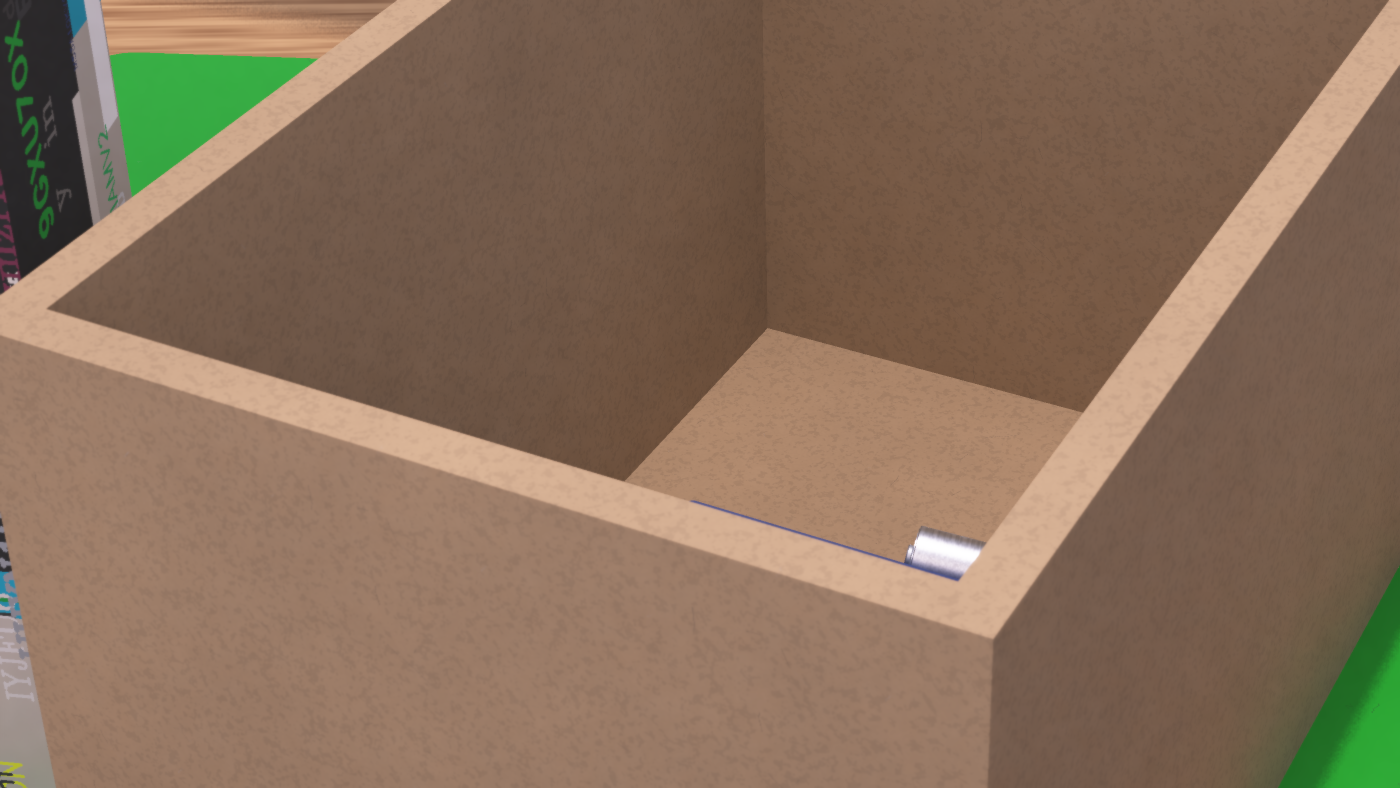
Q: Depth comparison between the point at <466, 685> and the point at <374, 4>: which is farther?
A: the point at <374, 4>
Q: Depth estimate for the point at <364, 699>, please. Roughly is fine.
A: 20 inches
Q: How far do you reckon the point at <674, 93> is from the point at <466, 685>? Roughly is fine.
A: 10 inches
